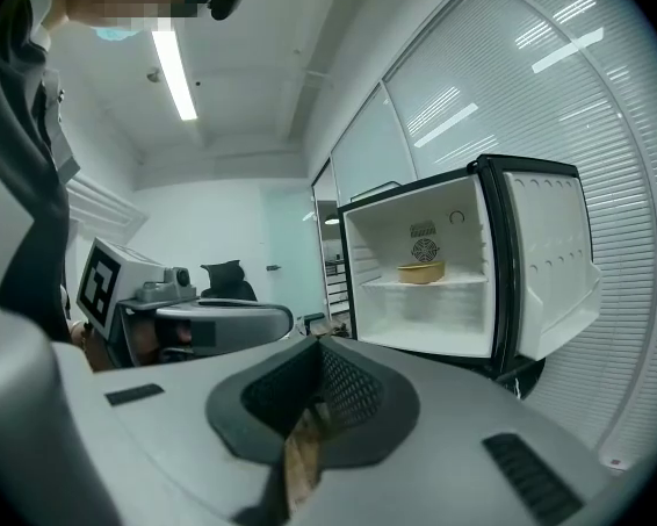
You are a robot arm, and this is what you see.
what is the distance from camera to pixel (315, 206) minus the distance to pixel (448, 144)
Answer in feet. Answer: 6.9 feet.
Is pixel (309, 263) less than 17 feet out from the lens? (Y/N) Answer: Y.
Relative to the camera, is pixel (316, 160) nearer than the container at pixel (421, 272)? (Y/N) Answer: N.
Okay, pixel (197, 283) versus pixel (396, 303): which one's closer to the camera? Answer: Pixel (396, 303).
